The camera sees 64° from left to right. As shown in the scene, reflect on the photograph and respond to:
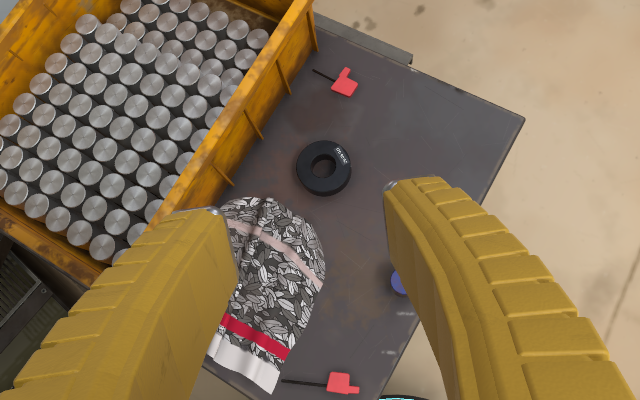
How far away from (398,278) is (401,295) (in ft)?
0.07

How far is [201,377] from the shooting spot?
4.043ft

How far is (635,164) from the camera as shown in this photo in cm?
124.3

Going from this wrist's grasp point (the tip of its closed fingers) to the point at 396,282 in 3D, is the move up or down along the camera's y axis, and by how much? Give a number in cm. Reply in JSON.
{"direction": "down", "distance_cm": 7.4}

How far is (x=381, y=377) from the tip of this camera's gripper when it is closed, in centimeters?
42.0

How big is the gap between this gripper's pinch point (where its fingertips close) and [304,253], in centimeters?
42.3

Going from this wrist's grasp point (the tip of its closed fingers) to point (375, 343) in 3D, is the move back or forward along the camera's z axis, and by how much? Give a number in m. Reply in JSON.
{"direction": "forward", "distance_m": 0.385}

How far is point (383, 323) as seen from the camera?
0.56 metres

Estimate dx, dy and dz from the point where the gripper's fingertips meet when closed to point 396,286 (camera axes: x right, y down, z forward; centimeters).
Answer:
(8.3, 7.8, 36.5)

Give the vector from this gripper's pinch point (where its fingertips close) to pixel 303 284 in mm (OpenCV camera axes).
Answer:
(-15, 84, 412)

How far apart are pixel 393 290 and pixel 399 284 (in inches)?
0.52

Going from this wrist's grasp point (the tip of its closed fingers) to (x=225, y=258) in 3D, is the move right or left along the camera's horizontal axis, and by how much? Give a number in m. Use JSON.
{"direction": "left", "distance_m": 0.026}

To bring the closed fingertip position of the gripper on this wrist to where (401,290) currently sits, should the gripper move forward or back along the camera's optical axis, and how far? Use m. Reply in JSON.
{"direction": "forward", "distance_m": 0.363}

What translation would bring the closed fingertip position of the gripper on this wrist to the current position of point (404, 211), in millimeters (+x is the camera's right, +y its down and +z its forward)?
(27, -9, -25)

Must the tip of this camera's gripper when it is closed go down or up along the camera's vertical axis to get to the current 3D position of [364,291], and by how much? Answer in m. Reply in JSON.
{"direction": "down", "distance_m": 0.090}

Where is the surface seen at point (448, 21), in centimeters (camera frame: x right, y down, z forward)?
(35.4, -49.1, 141.1)

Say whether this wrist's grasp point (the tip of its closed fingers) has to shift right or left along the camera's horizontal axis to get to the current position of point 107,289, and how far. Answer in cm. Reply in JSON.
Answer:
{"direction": "left", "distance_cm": 4.6}

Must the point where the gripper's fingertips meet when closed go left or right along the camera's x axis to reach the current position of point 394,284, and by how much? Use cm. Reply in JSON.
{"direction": "right", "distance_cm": 8.1}

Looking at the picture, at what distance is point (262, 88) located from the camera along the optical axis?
576 millimetres
